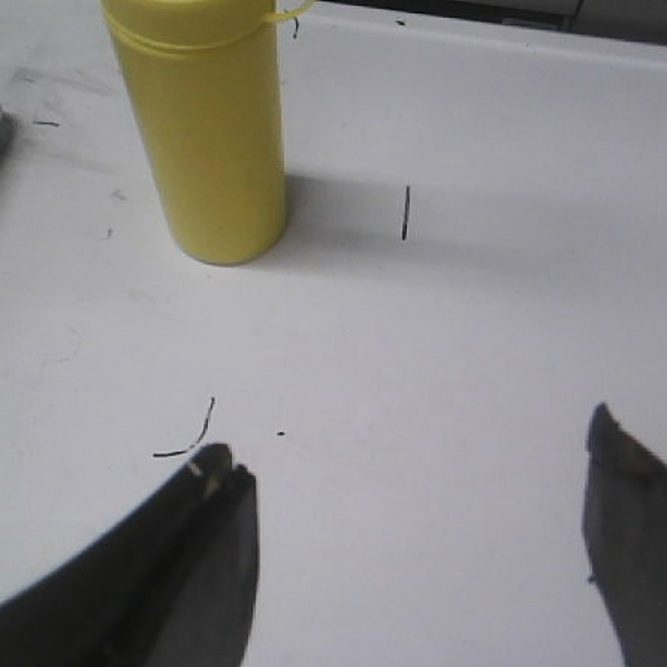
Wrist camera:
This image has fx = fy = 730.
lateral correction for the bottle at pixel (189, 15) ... left by 8cm
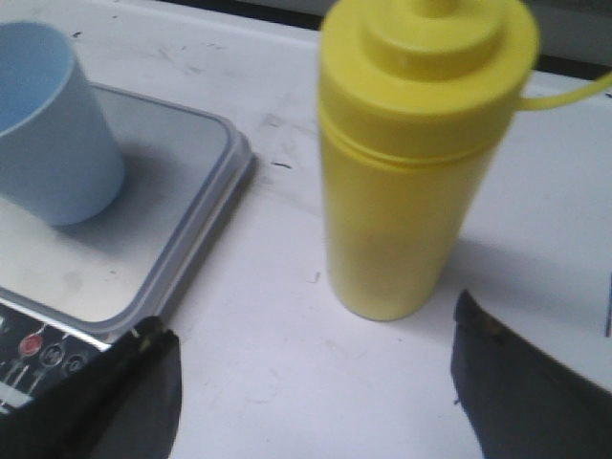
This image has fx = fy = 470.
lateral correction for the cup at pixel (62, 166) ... left by 11cm
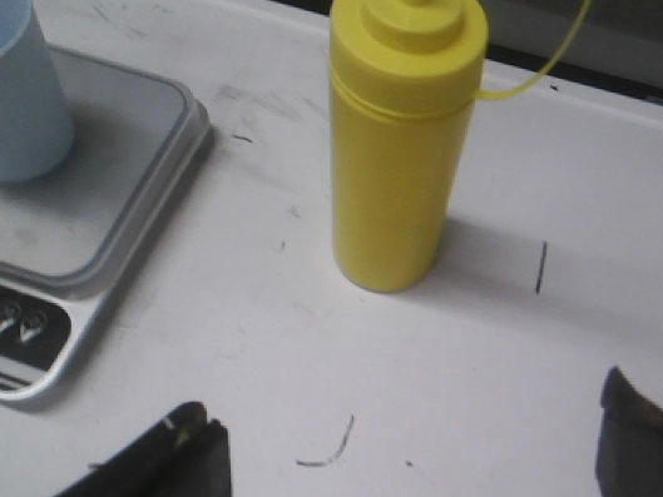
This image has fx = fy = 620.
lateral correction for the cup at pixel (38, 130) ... left by 18cm
